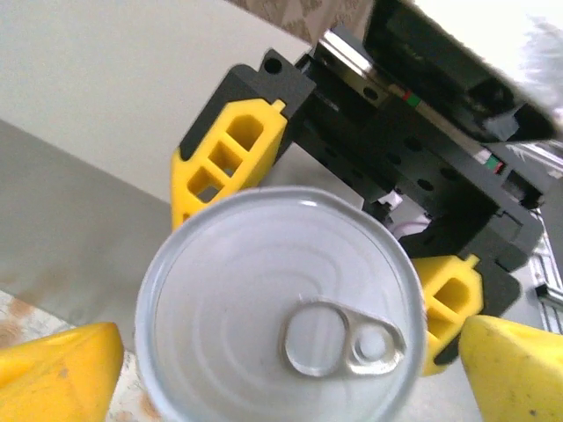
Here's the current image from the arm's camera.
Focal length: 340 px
The point at 163,124 vs the point at 320,298: how much deeper into the scene is the first? Tell me briefly.
By about 98 mm.

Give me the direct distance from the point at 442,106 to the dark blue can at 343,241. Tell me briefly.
I don't see a dark blue can.

Which of the two, the point at 81,169 or the white pull-tab lid at 281,308, is further from the camera? Tell me briefly.
The point at 81,169, I'd say.

The point at 396,408 is how far from the camera? Tell me briefly.
91 mm from the camera.

